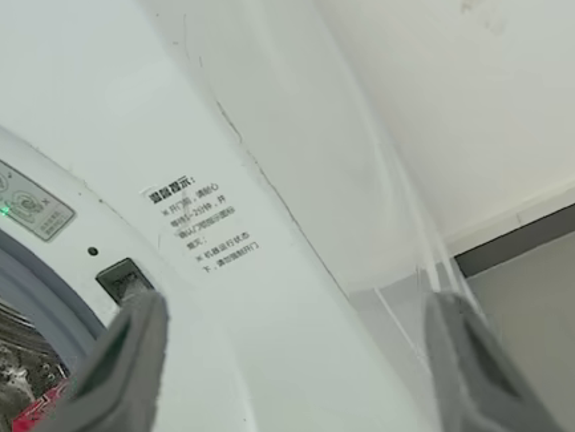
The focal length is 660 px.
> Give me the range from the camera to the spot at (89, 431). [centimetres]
8.0 cm
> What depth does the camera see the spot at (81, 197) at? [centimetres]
31.2 cm
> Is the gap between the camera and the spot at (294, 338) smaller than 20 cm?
Nope
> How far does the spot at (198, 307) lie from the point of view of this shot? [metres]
0.315 m
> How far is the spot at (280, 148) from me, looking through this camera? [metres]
0.327 m
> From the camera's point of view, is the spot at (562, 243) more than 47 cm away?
Yep
